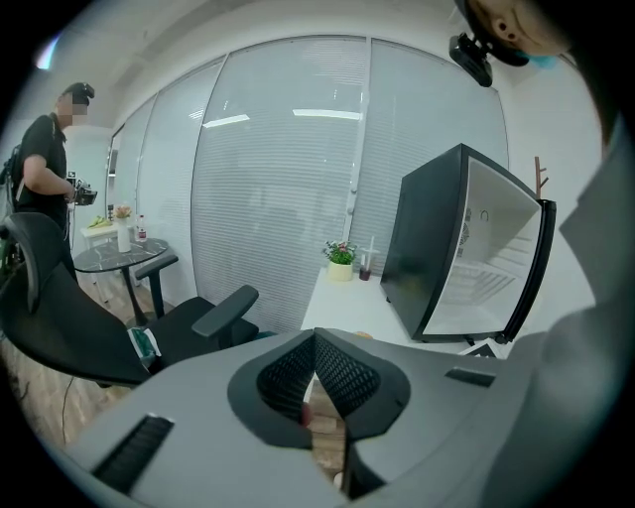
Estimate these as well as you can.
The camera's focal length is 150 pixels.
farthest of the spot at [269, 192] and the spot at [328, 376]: the spot at [269, 192]
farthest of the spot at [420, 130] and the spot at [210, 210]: the spot at [210, 210]
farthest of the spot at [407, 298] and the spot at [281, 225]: the spot at [281, 225]
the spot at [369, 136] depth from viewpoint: 62.7 cm
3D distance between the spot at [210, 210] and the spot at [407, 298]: 116.1 cm
